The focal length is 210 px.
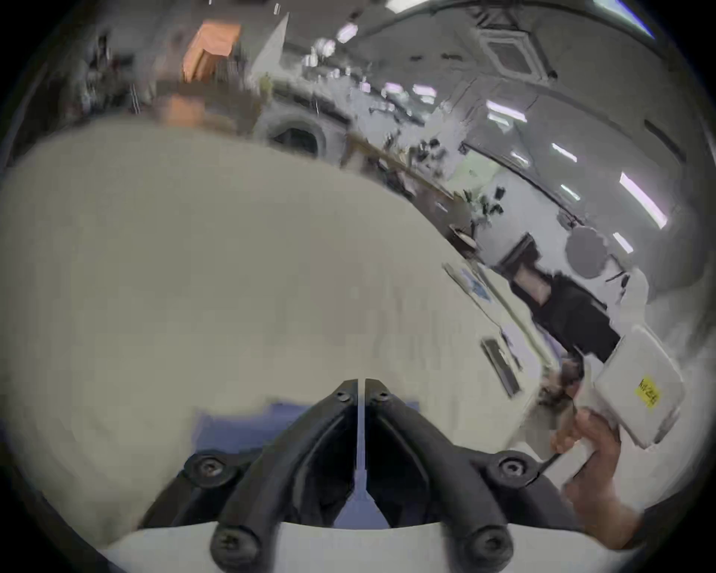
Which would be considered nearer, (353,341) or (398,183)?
(353,341)

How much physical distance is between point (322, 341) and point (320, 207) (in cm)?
37.4

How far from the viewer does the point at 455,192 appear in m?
4.568

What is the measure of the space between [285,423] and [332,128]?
5.053 feet

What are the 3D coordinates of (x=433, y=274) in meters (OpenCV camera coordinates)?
(0.217, -0.038, 0.589)

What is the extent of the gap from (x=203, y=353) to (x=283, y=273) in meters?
0.161

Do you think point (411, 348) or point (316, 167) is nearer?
point (411, 348)

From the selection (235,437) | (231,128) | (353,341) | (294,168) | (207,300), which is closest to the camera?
(235,437)

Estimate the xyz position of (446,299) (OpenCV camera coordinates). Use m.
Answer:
(0.225, 0.032, 0.515)

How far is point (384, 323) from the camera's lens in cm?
34.0

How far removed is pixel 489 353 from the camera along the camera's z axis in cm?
43.4

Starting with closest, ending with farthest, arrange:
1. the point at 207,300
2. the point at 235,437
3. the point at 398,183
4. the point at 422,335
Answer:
the point at 235,437 → the point at 207,300 → the point at 422,335 → the point at 398,183

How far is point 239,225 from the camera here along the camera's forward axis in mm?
311

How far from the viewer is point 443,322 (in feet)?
1.413

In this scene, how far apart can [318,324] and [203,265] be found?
6.87 inches

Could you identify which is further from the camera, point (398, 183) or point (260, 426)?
point (398, 183)

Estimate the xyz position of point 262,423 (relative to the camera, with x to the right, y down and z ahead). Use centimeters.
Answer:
(-8.8, 12.6, 15.7)

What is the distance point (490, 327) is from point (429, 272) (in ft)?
0.812

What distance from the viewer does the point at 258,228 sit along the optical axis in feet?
1.091

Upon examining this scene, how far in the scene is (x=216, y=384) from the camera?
6.26 inches

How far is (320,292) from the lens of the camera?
0.315 meters

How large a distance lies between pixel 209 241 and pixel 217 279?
2.88 inches

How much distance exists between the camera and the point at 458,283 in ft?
2.122
